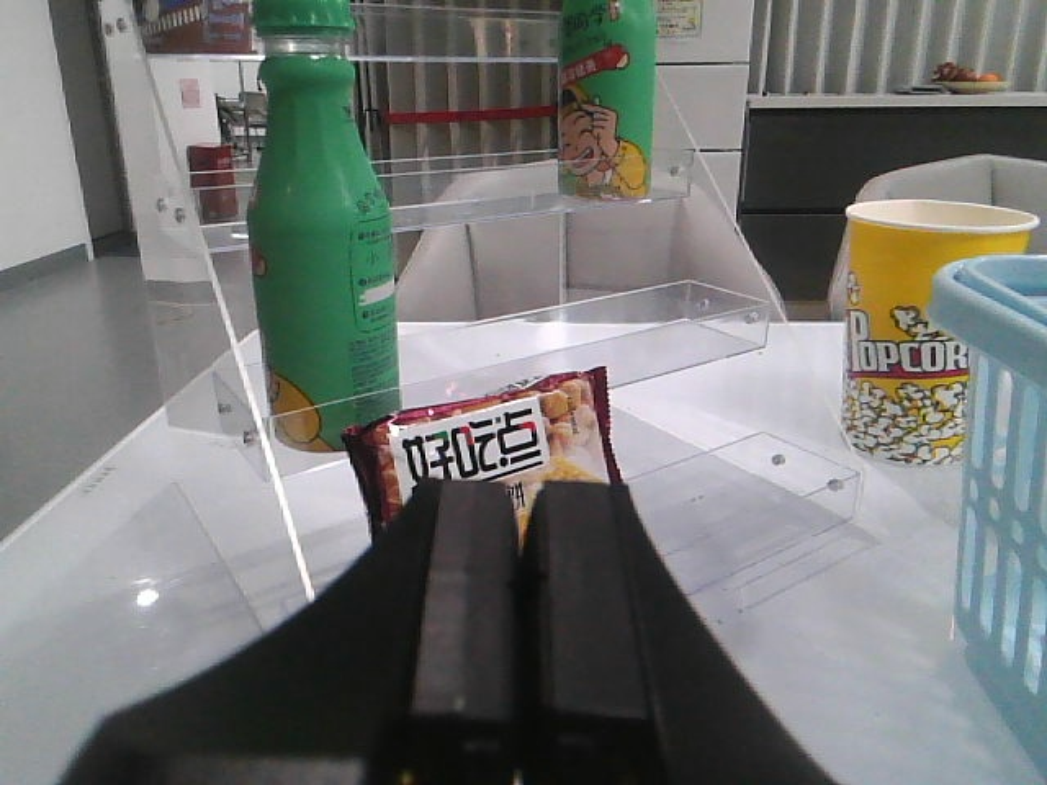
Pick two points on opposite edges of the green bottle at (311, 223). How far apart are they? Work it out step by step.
True size ≈ 6.3 cm
Edges: (249, 228), (391, 217)
Size in pixels = √((391 − 249)² + (228 − 217)²) = 142 px
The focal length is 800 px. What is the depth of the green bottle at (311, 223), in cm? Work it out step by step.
Distance = focal length × true size ÷ size in pixels = 800 × 6.3 ÷ 142 = 35.5 cm
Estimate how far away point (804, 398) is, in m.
0.714
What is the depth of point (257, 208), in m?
0.359
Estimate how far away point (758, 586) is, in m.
0.451
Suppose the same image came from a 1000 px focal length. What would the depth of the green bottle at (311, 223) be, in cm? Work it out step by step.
Distance = focal length × true size ÷ size in pixels = 1000 × 6.3 ÷ 142 = 44.4 cm
